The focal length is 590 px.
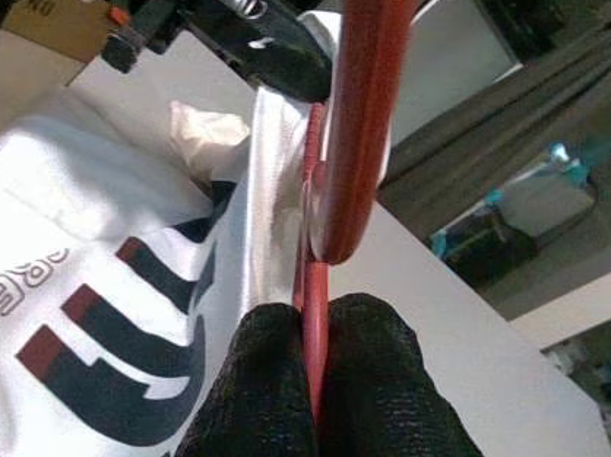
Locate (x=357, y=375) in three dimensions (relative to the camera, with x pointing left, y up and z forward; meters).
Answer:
(-0.006, -0.018, 0.069)

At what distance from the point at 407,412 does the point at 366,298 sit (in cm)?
2.5

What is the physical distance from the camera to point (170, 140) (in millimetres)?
405

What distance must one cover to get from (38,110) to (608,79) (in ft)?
3.923

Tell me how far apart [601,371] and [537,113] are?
0.571m

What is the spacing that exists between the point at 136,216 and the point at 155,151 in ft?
0.239

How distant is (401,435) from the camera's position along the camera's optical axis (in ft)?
0.198

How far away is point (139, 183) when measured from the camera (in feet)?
1.139

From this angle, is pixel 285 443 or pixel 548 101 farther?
pixel 548 101

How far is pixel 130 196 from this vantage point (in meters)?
0.336

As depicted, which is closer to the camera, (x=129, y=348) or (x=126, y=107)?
(x=129, y=348)

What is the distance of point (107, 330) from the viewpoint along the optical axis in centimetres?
27.7

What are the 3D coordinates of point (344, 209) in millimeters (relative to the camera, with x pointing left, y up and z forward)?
(-4, 2, 62)

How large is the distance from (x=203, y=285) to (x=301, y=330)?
0.819ft

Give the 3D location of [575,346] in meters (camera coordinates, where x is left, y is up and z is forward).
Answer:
(-0.425, -0.189, 0.949)

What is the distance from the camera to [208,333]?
295 millimetres

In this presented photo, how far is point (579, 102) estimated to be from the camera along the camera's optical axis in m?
1.242

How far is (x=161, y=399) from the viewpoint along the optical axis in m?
0.272

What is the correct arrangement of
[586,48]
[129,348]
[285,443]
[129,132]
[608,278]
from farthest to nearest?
[586,48]
[608,278]
[129,132]
[129,348]
[285,443]

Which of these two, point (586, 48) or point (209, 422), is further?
point (586, 48)

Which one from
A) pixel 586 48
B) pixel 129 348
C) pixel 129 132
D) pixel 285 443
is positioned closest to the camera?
pixel 285 443

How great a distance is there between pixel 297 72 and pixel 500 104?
46.82 inches

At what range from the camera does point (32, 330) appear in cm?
25.0
